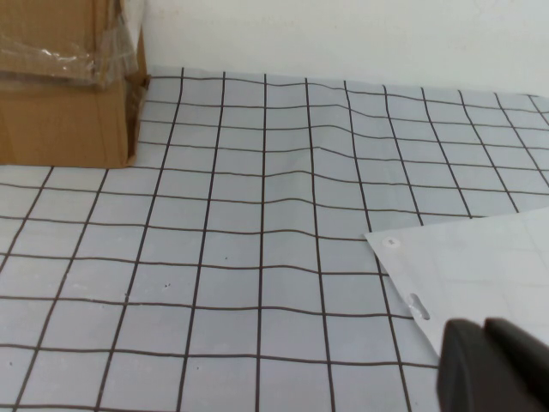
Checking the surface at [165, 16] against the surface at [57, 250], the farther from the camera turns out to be the surface at [165, 16].
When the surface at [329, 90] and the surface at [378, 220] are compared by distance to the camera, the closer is the surface at [378, 220].
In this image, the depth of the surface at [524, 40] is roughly 63.3 centimeters.
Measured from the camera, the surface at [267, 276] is 41.4 centimeters away.
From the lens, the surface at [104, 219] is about 44.3 centimeters away.
